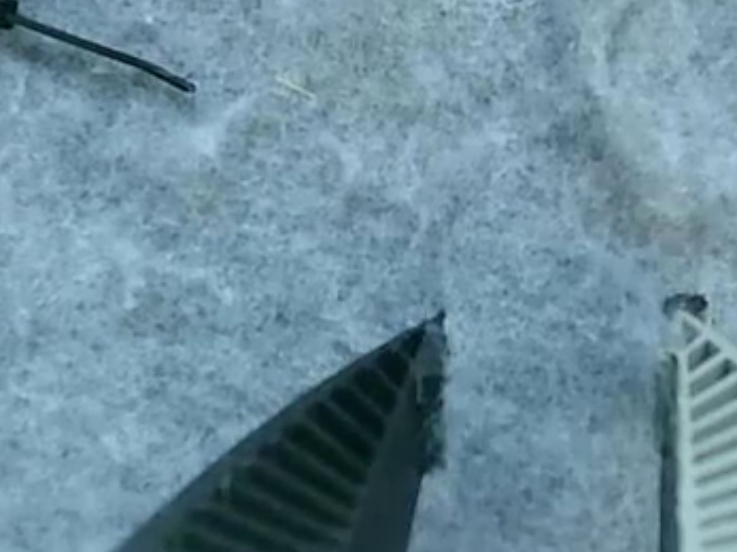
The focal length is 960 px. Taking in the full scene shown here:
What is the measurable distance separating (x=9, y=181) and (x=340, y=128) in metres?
0.058

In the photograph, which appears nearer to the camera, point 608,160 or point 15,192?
point 608,160

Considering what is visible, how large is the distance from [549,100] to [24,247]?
0.091m

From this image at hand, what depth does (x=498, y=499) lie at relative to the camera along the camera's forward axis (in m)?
0.153

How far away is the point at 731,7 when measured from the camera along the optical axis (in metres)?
0.146

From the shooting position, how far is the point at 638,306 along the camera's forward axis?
5.89 inches

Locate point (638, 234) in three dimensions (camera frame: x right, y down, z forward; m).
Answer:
(0.043, -0.006, 0.148)

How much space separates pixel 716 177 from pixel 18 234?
116mm

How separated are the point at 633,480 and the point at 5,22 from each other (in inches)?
5.05

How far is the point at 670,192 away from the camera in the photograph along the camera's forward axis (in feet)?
0.478

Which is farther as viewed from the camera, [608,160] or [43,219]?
[43,219]

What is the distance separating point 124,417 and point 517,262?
2.72 inches

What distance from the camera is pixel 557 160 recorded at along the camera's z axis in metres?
0.151

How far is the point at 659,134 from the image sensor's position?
14.6 centimetres

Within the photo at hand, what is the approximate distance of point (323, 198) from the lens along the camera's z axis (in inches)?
6.29

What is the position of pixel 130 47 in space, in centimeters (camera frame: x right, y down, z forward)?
(-4.0, -3.9, 16.6)

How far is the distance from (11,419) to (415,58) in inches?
3.54

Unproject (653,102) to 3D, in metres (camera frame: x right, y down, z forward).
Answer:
(0.045, -0.027, 0.146)

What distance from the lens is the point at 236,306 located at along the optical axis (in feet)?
0.531

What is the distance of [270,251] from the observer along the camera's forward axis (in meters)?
0.161
